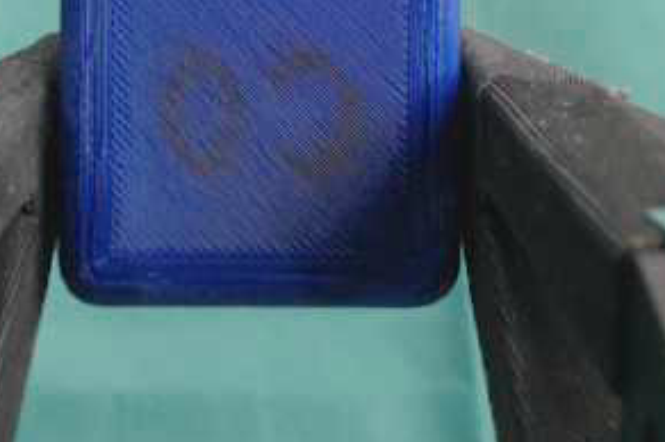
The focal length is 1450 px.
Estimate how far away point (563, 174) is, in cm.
11.9
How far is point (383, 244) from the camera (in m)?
0.150
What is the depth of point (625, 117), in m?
0.132
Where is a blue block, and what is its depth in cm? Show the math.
Pixel: (260, 74)
Edges: (63, 112), (455, 115)
Apparent size = √((455 - 63)² + (115 - 112)²) = 392 px
Real size ≈ 4.1 cm
Depth = focal length · real size / apparent size = 1450 · 4.1 / 392 = 15.2 cm
